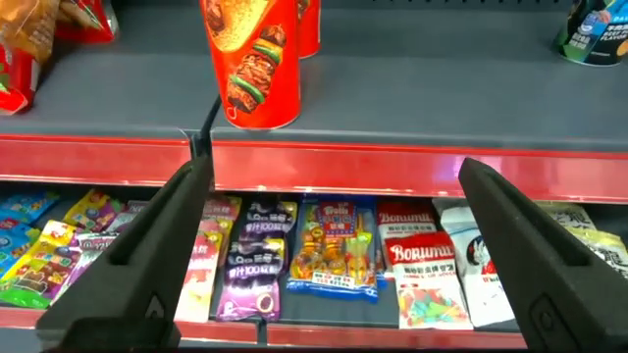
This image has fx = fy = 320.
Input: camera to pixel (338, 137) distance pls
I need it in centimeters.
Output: 25
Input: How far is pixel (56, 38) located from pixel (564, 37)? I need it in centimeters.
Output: 57
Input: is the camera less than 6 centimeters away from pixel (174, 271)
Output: No
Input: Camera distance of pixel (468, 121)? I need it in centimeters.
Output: 26
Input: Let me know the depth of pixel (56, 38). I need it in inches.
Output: 14
